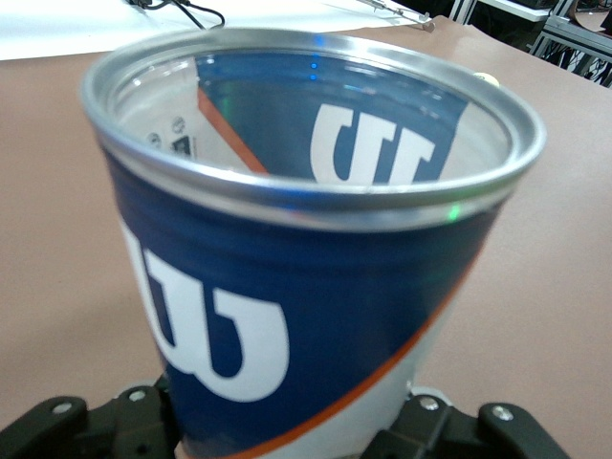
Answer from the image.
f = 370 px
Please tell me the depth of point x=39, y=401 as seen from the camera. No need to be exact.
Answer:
approx. 0.20 m
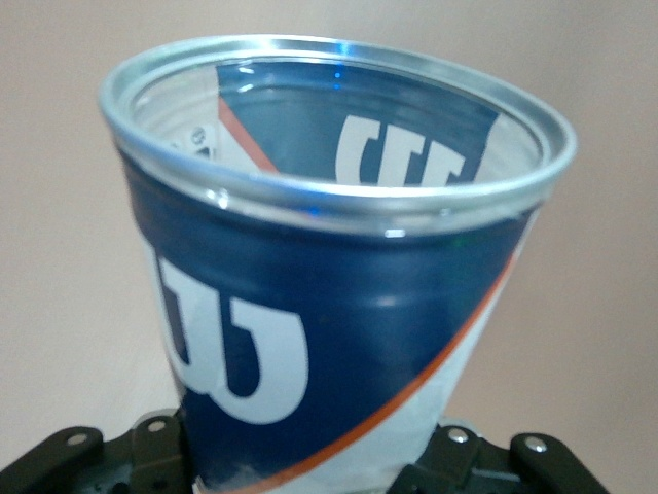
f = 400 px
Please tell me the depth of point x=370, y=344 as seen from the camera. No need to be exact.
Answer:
approx. 0.08 m
